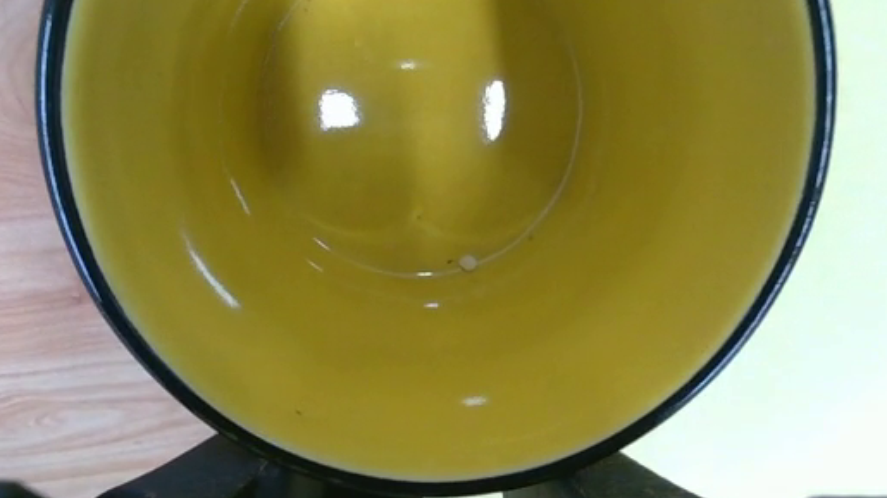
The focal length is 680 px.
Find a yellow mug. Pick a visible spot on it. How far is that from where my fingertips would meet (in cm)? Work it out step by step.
Where the fingertips would meet: at (417, 383), depth ≈ 14.9 cm
Yellow mug: at (434, 171), depth ≈ 14.6 cm
Ahead = object depth - fingertip depth = 14.6 - 14.9 = -0.3 cm
Right of the fingertips ≈ 0.4 cm
Down from the fingertips ≈ -4.6 cm
Distance = sqrt(ahead^2 + right^2 + down^2) = sqrt((-0.3)^2 + 0.4^2 + (-4.6)^2) = 4.6 cm
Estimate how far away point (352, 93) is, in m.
0.141
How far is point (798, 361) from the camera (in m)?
0.179
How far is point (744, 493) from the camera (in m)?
0.191
